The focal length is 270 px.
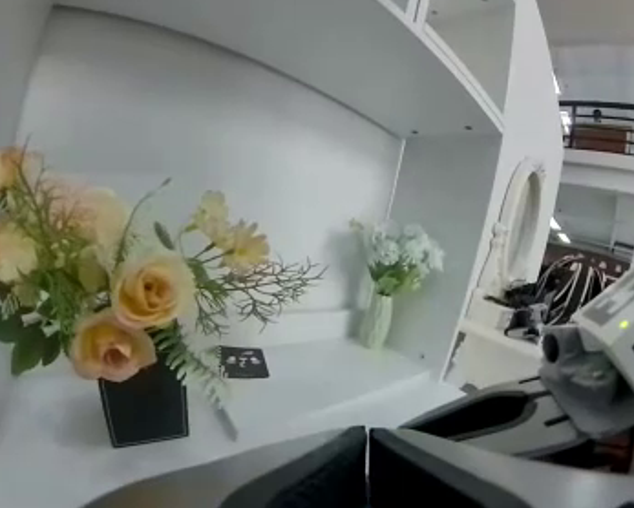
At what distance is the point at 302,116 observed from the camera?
49.6 cm

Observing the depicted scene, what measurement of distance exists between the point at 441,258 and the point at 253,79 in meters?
0.461

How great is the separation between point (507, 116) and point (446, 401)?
0.557 metres

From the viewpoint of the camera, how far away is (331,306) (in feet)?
2.023

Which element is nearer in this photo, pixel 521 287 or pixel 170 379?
pixel 170 379

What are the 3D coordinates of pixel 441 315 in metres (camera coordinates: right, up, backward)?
(0.249, -0.121, -0.507)

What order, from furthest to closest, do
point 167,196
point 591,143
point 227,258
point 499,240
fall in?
point 591,143, point 499,240, point 167,196, point 227,258

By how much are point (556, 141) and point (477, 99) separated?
1.867 meters

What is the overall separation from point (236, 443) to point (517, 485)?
32.0 centimetres

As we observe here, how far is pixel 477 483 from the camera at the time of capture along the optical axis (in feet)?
0.161

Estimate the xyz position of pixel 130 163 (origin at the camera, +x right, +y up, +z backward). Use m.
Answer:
(-0.270, 0.134, -0.371)

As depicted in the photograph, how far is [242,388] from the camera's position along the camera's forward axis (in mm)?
363

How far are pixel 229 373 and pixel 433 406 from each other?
13.46 inches

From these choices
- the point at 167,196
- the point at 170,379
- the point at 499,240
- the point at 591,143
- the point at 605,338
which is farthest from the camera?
the point at 591,143

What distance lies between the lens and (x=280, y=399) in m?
0.356

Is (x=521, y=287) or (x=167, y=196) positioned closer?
(x=167, y=196)

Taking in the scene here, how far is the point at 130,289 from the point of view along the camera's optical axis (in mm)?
119

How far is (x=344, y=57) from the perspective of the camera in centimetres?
37.0

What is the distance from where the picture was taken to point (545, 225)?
59.41 inches

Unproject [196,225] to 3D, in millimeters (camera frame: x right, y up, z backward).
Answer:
(-70, 17, -160)

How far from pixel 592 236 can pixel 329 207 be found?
535.7cm

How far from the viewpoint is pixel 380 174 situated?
0.621 meters

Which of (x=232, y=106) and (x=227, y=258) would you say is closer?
(x=227, y=258)
